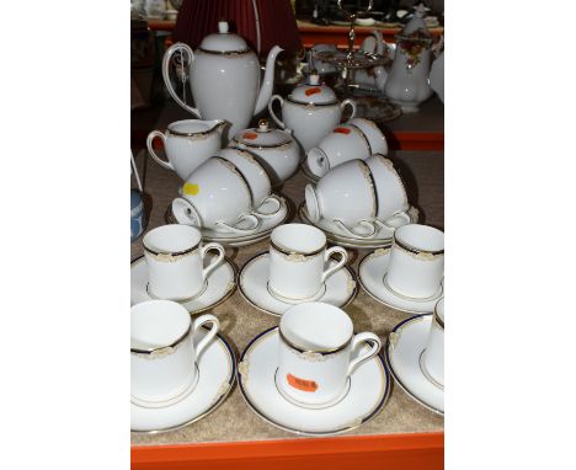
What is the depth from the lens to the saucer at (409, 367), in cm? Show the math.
Edges: (422, 314), (437, 414)
True span across the line of sight ≈ 12.9 cm
Span in the image = √((437 − 422)² + (414 − 314)²) = 101 px
Focal length ≈ 530 px
Distance = focal length × true span ÷ span in the image = 530 × 12.9 ÷ 101 = 67.7 cm
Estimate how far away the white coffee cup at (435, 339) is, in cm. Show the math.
Edges: (441, 297), (441, 389)
True span across the line of sight ≈ 11.2 cm
Span in the image = 389 − 297 = 92 px
Distance = focal length × true span ÷ span in the image = 530 × 11.2 ÷ 92 = 64.5 cm
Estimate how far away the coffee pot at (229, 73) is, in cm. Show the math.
Edges: (168, 47), (263, 110)
True span across the line of sight ≈ 25.8 cm
Span in the image = √((263 − 168)² + (110 − 47)²) = 114 px
Distance = focal length × true span ÷ span in the image = 530 × 25.8 ÷ 114 = 119.9 cm
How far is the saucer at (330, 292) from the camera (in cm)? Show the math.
Edges: (238, 274), (354, 296)
True span across the line of sight ≈ 18.1 cm
Span in the image = √((354 − 238)² + (296 − 274)²) = 118 px
Distance = focal length × true span ÷ span in the image = 530 × 18.1 ÷ 118 = 81.3 cm
